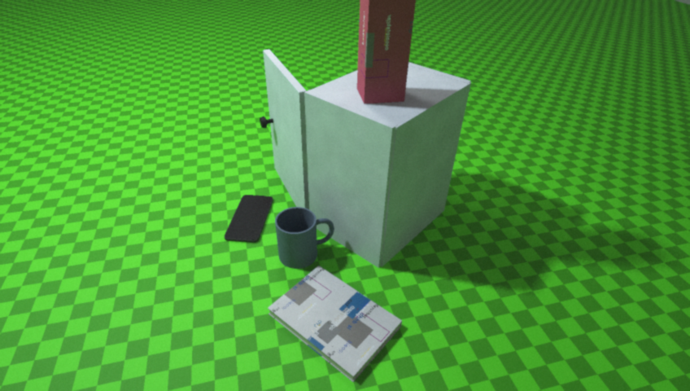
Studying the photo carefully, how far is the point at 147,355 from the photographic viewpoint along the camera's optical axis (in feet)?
2.14

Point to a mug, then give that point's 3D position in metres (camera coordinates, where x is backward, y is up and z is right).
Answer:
(299, 243), at (-0.763, -0.088, -0.083)

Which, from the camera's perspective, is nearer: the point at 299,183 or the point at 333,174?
the point at 333,174

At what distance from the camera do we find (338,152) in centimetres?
73.1

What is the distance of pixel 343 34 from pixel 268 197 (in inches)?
49.73

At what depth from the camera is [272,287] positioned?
76.6 centimetres

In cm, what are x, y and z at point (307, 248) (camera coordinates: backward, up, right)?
(-78.1, -9.9, -6.9)

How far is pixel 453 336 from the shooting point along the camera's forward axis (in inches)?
27.23

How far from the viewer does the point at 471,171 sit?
1.08 m

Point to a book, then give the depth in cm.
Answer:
(335, 321), 69.0 cm

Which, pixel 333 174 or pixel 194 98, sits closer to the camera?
pixel 333 174

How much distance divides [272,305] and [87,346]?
0.29m

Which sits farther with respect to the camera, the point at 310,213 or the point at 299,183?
the point at 299,183

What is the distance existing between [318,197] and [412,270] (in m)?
0.23

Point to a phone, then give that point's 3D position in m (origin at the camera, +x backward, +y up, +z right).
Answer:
[249, 218], at (-0.902, -0.050, -0.205)

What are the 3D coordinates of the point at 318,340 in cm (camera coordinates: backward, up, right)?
(-66.2, -22.8, -4.2)

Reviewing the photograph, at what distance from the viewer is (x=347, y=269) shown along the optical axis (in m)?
0.80

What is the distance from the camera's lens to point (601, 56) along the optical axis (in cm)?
178.7

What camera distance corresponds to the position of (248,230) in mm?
873

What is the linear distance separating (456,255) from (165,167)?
73.9 cm
